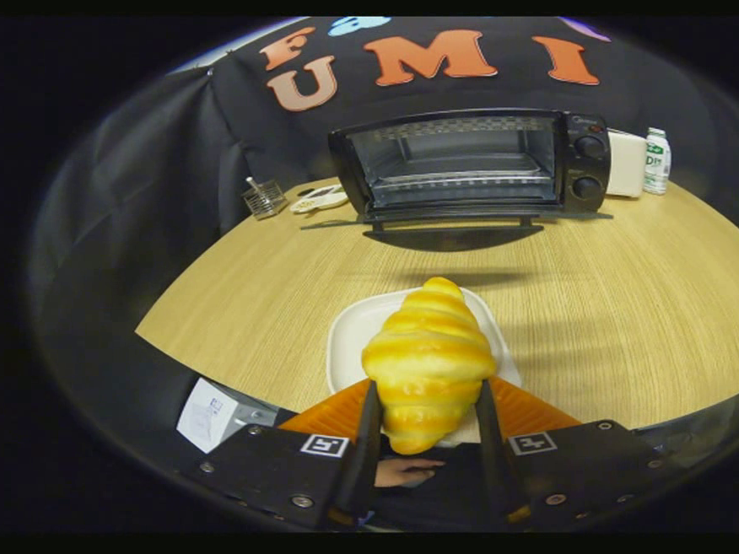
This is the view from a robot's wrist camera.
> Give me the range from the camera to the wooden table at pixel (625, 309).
17.1 cm.
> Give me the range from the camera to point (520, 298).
23.3 cm.
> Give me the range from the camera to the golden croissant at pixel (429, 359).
11.1 cm.
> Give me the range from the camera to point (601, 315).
18.1 cm.
